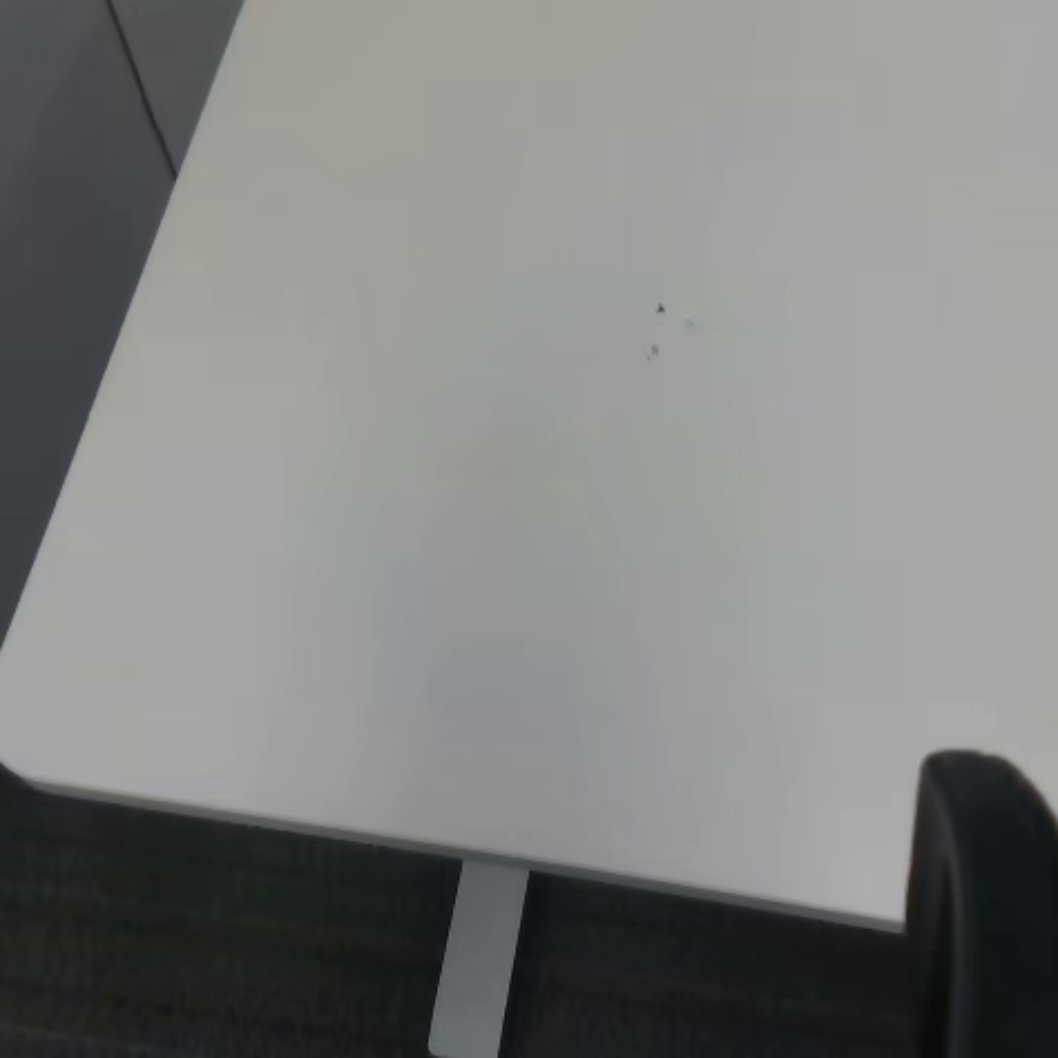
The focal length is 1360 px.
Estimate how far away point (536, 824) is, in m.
0.478
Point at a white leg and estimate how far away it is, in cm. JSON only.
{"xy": [476, 967], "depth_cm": 111.8}
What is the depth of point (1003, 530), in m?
0.526
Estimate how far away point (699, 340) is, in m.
0.569
